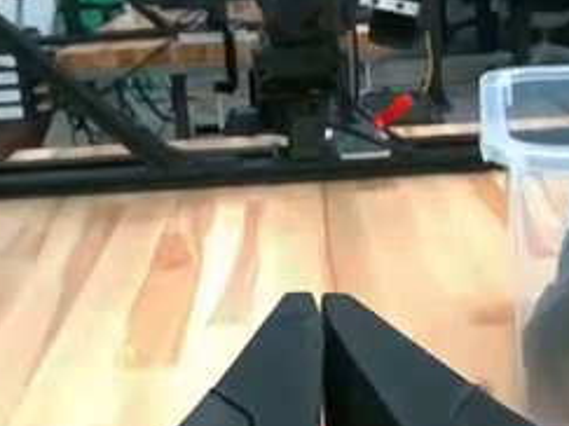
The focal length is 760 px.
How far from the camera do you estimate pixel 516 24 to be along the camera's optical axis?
468.3cm

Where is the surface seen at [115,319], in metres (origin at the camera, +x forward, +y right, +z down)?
(0.516, -0.115, 0.072)

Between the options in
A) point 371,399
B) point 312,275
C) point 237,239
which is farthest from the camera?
point 237,239

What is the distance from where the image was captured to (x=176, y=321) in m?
0.508

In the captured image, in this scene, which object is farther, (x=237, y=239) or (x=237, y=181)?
(x=237, y=181)

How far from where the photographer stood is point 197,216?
69.5 cm

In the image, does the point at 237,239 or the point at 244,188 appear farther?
the point at 244,188

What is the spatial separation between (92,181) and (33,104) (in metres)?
1.244

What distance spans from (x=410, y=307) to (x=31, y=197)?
44.4 centimetres

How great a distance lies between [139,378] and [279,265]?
0.170 metres

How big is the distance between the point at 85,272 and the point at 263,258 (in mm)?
139

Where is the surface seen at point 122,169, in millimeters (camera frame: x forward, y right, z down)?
(780, -167, -45)

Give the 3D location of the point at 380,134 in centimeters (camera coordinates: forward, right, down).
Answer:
(78.4, 9.7, -8.1)

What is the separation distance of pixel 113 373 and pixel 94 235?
236mm

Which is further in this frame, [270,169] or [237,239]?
[270,169]

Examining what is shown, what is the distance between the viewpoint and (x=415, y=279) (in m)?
0.545

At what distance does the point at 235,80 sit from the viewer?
1754 millimetres

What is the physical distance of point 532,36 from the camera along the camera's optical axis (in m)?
4.708

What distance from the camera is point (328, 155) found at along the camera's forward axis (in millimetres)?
765

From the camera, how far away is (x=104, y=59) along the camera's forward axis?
5.691ft

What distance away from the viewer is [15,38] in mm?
713

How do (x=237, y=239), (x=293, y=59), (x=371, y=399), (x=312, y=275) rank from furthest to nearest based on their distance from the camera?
1. (x=293, y=59)
2. (x=237, y=239)
3. (x=312, y=275)
4. (x=371, y=399)

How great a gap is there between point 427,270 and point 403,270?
0.055 feet
